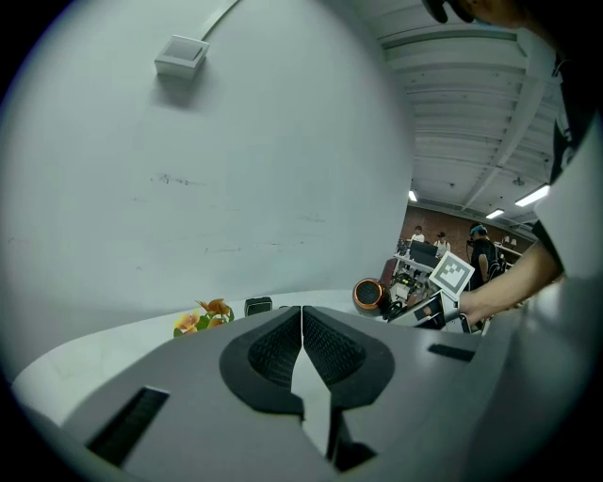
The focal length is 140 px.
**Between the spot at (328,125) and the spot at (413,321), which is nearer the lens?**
The spot at (413,321).

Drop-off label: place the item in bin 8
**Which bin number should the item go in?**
Bin 8

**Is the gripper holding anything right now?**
No, nothing that I can see

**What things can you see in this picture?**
Gripper jaws, flowers, a wall, a white wall-mounted box, a person's arm, a patterned square marker, people, ceiling lights

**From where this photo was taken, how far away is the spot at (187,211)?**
9.6in.

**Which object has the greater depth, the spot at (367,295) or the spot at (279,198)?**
The spot at (279,198).

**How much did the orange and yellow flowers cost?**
I can't tell the price of the flowers from a photo.

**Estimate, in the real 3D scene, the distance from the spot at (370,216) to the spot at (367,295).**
25.5in.

